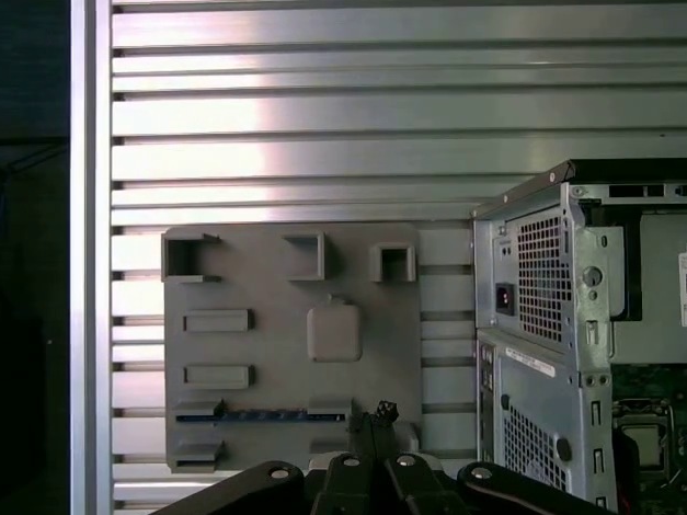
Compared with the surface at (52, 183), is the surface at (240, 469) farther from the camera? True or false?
False
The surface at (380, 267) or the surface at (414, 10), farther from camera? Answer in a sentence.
That's the surface at (414, 10).
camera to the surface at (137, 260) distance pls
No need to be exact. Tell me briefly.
Approximately 380 millimeters.
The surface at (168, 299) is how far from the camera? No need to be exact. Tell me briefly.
Roughly 371 millimeters from the viewpoint.
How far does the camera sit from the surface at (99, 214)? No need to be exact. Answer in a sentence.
It's about 382 millimeters away.
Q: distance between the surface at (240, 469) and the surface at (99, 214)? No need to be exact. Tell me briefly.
Around 254 millimeters, point to point.
